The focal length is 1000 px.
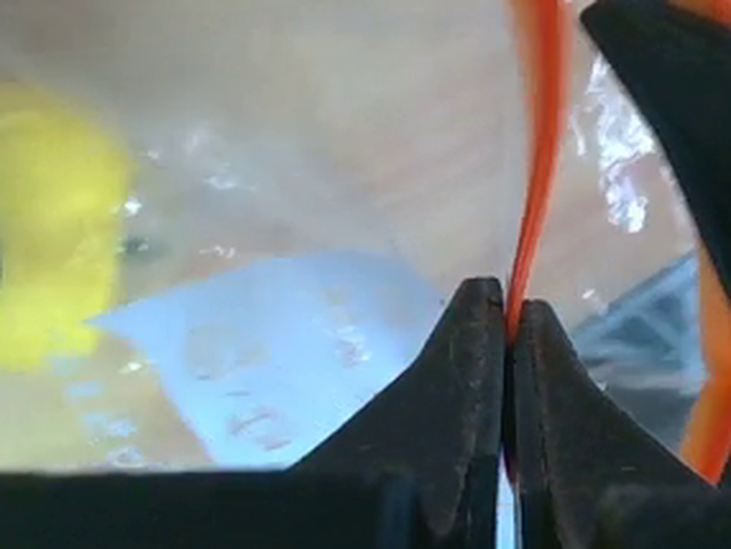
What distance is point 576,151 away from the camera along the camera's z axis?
0.496 metres

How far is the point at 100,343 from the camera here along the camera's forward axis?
349mm

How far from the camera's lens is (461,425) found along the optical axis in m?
0.093

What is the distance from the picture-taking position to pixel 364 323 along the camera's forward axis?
1.412 ft

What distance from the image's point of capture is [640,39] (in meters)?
0.173

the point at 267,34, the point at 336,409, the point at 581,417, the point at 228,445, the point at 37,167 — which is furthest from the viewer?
the point at 336,409

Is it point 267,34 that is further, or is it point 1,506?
point 267,34

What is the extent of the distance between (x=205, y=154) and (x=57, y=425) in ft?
0.331

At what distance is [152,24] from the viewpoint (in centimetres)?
32.6

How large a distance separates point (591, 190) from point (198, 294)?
23.6 centimetres

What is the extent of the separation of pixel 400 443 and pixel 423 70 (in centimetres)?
33.6

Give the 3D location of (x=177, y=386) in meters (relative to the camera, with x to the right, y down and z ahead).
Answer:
(-0.066, 0.039, 0.374)

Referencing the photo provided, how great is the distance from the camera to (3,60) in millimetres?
300

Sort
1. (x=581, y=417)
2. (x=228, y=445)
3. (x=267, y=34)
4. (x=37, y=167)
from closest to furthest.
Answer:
(x=581, y=417) < (x=37, y=167) < (x=267, y=34) < (x=228, y=445)

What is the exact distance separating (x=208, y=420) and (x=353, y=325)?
0.238 feet

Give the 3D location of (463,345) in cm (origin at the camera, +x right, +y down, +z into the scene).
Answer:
(1.2, 0.8, 11.6)

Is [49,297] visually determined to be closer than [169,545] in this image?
No

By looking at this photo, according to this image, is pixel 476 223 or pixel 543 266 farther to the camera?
pixel 543 266

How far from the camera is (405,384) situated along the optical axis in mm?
104

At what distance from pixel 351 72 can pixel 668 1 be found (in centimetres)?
22.3

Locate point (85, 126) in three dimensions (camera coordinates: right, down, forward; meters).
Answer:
(-0.086, -0.047, 0.322)

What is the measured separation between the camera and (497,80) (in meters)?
0.443

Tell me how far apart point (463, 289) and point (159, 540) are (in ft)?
0.361
